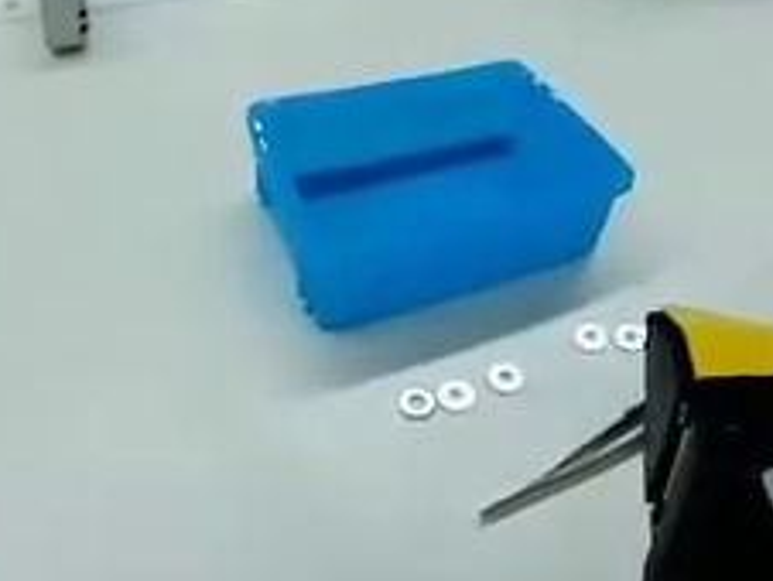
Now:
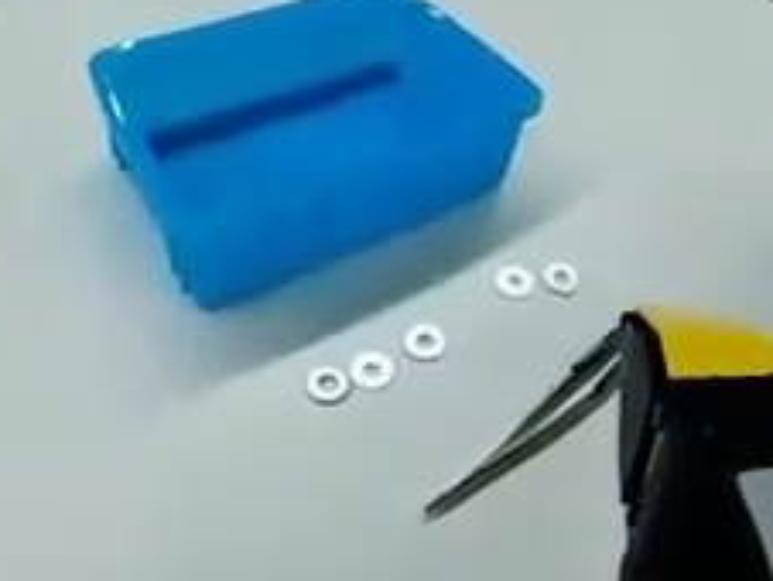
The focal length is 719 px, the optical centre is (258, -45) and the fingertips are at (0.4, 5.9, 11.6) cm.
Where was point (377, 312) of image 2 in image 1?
[469, 348]
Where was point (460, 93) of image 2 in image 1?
[564, 168]
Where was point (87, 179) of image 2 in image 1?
[231, 212]
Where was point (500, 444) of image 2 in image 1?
[556, 465]
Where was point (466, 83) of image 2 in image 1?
[571, 160]
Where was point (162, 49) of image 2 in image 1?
[310, 105]
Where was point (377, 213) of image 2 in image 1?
[482, 263]
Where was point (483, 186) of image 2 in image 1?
[577, 250]
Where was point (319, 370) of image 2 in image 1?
[411, 391]
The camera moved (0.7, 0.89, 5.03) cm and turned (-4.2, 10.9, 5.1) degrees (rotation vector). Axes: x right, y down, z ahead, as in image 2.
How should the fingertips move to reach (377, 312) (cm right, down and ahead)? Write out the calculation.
Match in image 1: (469, 348)
Lens distortion: too large to triangulate
Depth ≈ 25.5 cm
Right of the camera ≈ 4.7 cm
Down from the camera ≈ 14.0 cm
From the fingertips = (right, down, depth) - fingertips = (4.7, 14.0, 25.5) - (0.4, 5.9, 11.6) = (4.3, 8.1, 13.9) cm
Is that point where the fingertips would close? no
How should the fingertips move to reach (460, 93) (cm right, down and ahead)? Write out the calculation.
Match in image 1: (564, 168)
Lens distortion: too large to triangulate
Depth ≈ 33.4 cm
Right of the camera ≈ 9.7 cm
Down from the camera ≈ 6.7 cm
From the fingertips = (right, down, depth) - fingertips = (9.7, 6.7, 33.4) - (0.4, 5.9, 11.6) = (9.3, 0.8, 21.8) cm
Is that point where the fingertips would close? no
